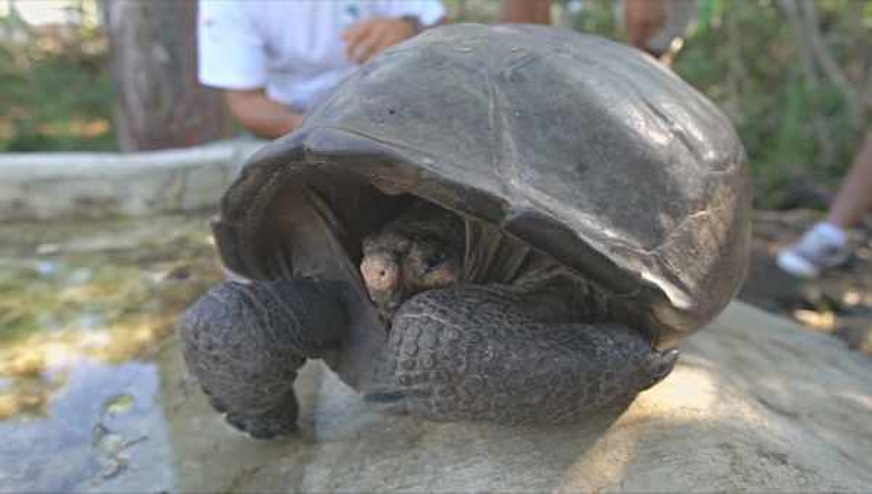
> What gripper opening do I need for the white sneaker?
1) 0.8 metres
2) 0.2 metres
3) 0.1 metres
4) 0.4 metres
3
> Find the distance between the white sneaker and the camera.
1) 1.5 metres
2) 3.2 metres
2
